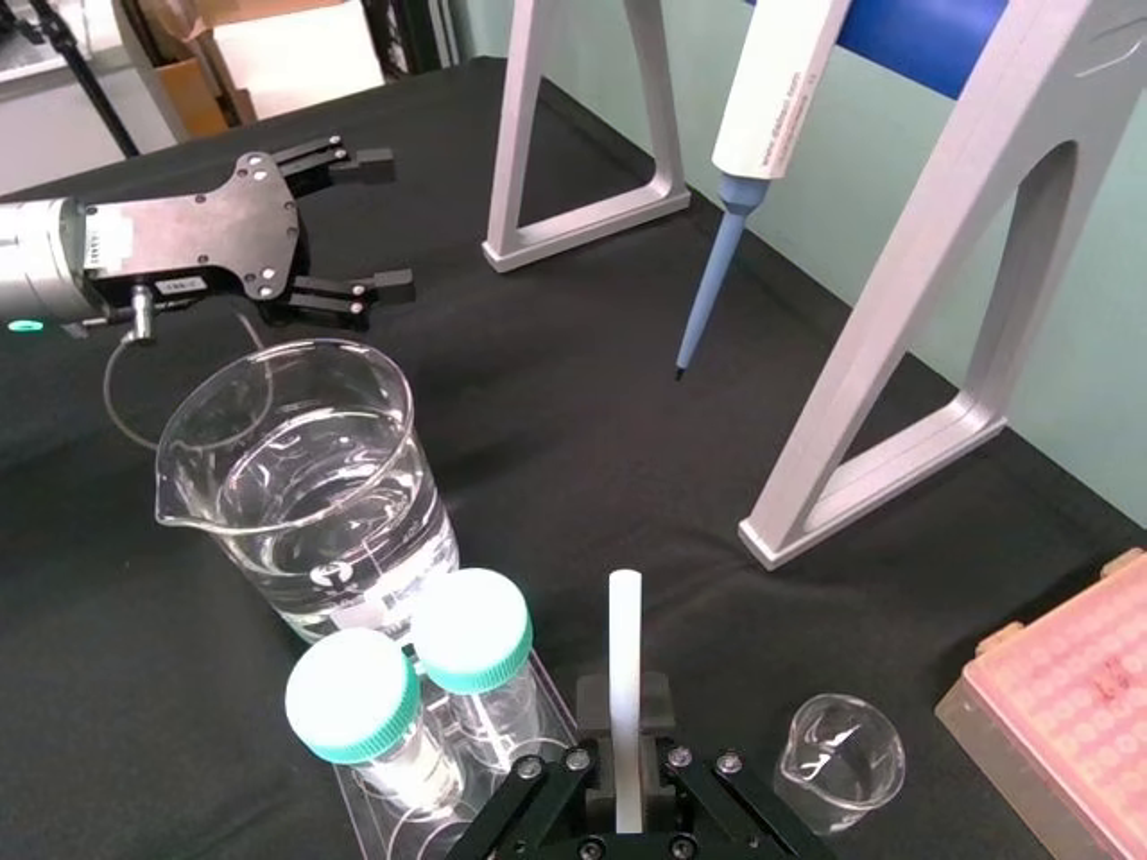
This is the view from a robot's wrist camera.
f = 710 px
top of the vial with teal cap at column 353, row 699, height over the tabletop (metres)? approx. 0.123 metres
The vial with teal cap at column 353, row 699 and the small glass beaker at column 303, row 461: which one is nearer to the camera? the vial with teal cap
